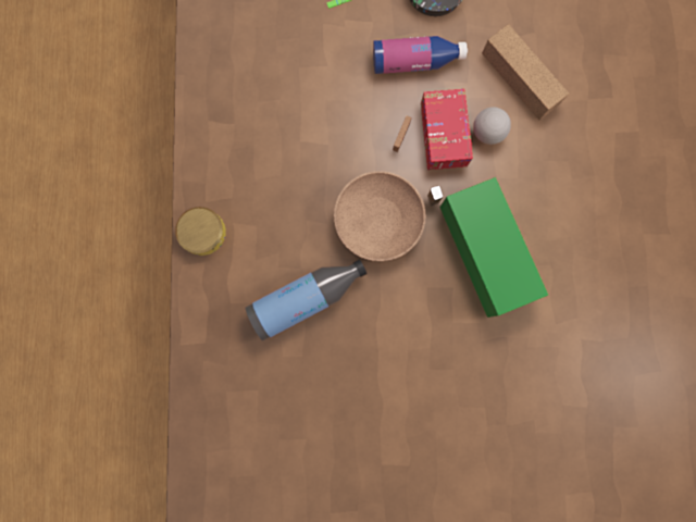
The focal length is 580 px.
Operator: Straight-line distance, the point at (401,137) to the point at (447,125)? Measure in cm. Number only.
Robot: 8
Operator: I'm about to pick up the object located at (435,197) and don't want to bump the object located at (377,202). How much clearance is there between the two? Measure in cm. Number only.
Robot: 2
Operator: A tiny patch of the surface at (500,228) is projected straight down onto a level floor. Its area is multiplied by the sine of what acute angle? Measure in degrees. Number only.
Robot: 90
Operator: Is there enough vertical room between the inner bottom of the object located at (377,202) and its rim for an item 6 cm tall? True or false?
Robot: False
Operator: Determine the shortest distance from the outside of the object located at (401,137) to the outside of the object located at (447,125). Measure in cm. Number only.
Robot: 2
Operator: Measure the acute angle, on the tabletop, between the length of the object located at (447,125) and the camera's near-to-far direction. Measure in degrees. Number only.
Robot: 3
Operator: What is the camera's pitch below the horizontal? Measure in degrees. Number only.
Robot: 82
